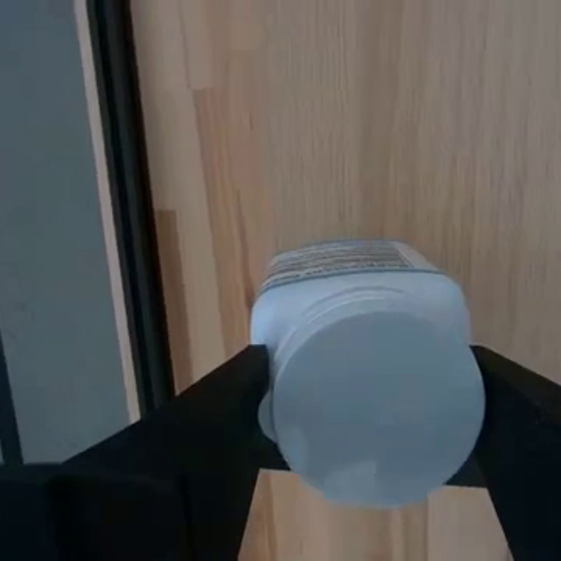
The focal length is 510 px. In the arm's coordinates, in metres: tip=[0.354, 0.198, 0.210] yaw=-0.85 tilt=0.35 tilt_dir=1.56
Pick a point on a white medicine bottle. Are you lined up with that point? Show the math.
White medicine bottle: at (363, 391)
Spot straight below the gripper: (374, 373)
Error right in the image ≈ 0.002 m
Error up in the image ≈ 0.002 m
Image right, in the arm's axes = (cos(yaw), sin(yaw)) = (cos(-0.85), sin(-0.85)) = (0.660, -0.751)
Image up, in the arm's axes = (-sin(yaw), cos(yaw)) = (0.751, 0.660)
Move = error right * image right + error up * image up = 0.002 * (0.660, -0.751) + 0.002 * (0.751, 0.660) = (0.003, 0.000) m
Target = tip + move = (0.354, 0.198) + (0.003, 0.000) = (0.357, 0.198) m
Length of the move = sqrt(0.003^2 + 0.000^2) = 0.003 m
Lined up (within 0.02 m)? 0.003 < 0.02, so yes
